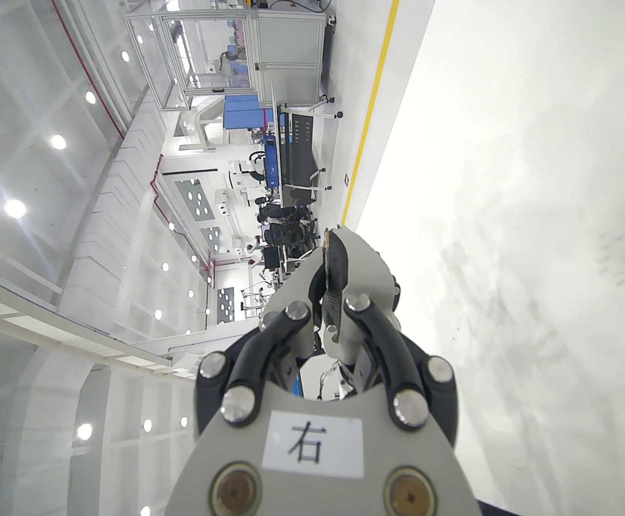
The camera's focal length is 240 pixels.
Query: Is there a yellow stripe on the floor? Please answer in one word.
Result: Yes
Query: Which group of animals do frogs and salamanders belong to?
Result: Amphibians
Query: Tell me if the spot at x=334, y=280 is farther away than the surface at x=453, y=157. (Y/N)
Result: N.
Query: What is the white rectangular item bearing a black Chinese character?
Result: It is a label attached to the gripper.
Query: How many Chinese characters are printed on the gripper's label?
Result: There is one Chinese character on the label.
